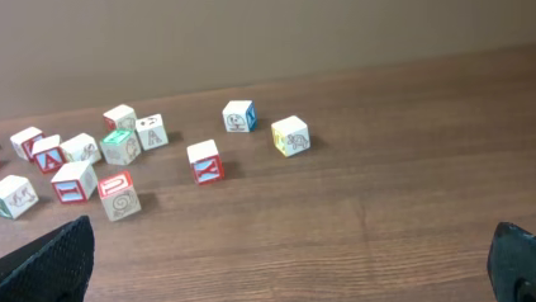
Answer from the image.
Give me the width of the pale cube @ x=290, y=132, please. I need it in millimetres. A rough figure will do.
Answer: Approx. 41 millimetres
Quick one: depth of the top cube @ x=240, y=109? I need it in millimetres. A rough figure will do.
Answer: Approx. 507 millimetres
